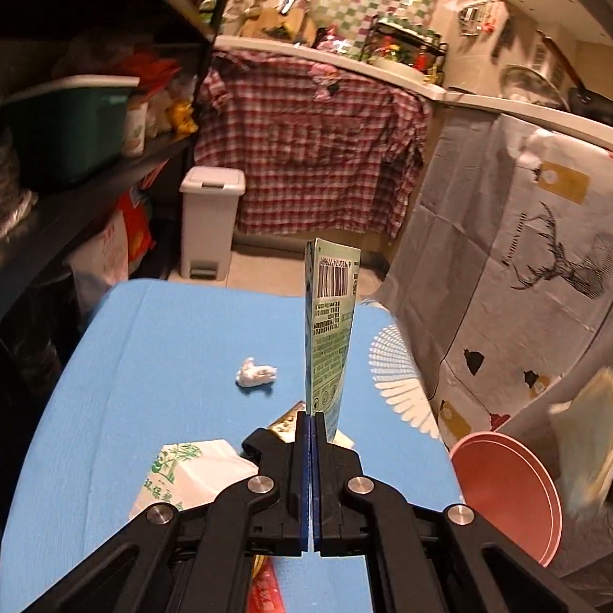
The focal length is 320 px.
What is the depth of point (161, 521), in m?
0.061
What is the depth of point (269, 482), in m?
0.078
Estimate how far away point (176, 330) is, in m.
0.396
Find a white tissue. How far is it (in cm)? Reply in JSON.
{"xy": [251, 376], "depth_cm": 34.4}
